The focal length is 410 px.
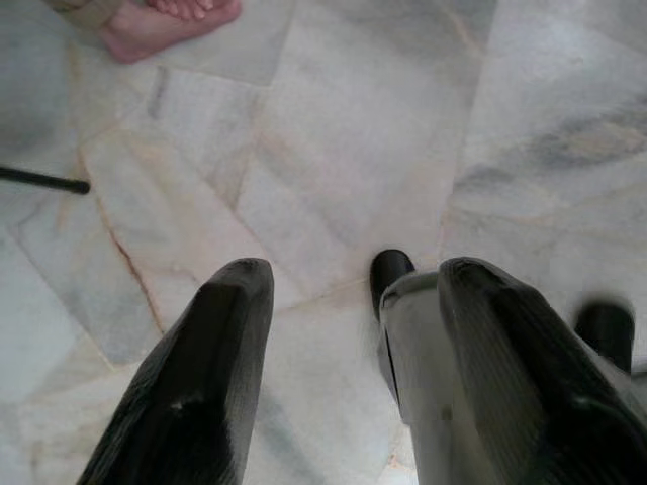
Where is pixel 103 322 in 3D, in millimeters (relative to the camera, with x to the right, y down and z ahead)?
(-370, 137, 678)

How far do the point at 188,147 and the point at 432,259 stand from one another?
441mm

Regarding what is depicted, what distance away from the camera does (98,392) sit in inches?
26.20

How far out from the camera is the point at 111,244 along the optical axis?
69.5 cm

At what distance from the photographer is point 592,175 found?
60.4 cm

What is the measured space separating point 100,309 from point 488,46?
0.762 metres

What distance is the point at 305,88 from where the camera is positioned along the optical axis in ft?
2.235

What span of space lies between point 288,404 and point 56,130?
0.659 m

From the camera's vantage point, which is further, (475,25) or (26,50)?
(26,50)

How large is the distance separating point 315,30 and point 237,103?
0.594 feet

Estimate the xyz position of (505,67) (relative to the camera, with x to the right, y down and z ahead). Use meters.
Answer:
(0.279, -0.271, 0.643)

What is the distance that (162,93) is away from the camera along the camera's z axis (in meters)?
0.722

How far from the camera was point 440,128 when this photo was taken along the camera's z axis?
2.102ft

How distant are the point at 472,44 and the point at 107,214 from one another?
0.667 meters

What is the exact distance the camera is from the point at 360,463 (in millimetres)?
604

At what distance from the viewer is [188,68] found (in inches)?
28.30

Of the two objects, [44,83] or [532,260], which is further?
[44,83]

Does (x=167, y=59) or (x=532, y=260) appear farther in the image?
(x=167, y=59)

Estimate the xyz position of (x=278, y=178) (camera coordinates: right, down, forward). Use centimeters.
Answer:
(-7.9, -10.0, 66.4)

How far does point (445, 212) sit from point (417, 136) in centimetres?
12.8

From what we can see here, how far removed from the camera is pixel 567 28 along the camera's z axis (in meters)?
0.642
